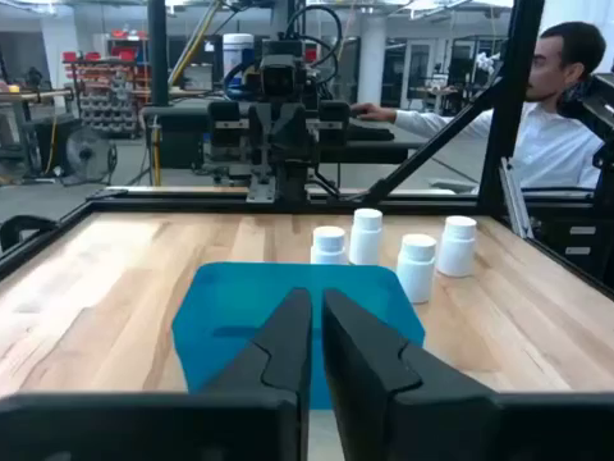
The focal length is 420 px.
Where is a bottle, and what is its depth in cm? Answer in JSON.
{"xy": [416, 258], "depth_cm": 45.7}
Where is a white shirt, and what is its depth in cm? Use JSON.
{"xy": [558, 145], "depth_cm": 112.4}
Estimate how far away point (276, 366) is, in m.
0.06
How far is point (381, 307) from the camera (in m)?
0.42
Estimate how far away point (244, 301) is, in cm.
41.4
